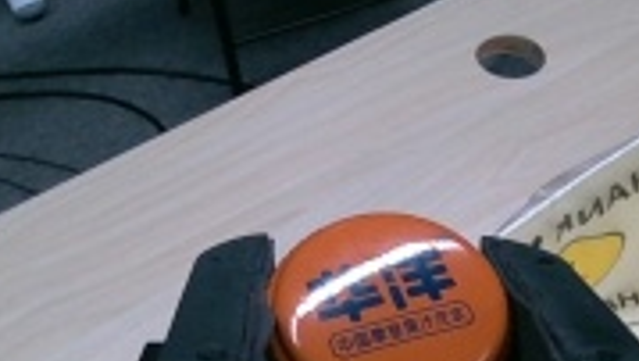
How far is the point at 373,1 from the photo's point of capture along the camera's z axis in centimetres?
165.1

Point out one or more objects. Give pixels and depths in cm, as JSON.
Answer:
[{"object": "orange cap", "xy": [383, 312], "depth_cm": 9.0}]

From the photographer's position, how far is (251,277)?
0.309 ft

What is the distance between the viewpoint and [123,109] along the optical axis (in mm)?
1506

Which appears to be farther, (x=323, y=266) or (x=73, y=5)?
(x=73, y=5)

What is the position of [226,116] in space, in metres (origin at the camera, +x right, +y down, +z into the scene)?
(-0.066, -0.044, 0.555)

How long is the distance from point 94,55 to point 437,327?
5.315 feet

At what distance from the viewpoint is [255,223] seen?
48.9 centimetres

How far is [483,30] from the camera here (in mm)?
603

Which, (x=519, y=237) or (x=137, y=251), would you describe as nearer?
(x=519, y=237)

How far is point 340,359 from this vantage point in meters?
0.085

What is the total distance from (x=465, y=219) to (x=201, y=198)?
0.169 m

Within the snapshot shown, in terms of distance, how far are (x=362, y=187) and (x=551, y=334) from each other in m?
0.423

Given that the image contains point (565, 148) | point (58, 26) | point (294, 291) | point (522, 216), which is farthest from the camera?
point (58, 26)

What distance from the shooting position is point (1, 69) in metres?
1.603

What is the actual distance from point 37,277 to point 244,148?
0.159 metres

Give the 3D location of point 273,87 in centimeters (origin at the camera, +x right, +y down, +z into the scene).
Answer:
(-3.4, -6.6, 57.3)

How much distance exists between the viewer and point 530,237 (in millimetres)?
303
